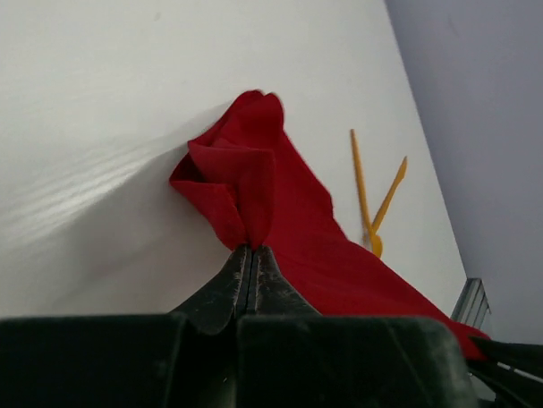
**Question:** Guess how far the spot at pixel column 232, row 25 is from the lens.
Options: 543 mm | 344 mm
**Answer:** 344 mm

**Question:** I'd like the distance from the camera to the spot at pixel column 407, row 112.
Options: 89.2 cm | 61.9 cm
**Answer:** 61.9 cm

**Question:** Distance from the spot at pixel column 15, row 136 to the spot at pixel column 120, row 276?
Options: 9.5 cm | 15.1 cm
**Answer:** 15.1 cm

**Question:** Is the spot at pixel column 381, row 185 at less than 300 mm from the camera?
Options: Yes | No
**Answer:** No

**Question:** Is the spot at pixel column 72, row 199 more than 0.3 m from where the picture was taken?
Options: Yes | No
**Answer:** No

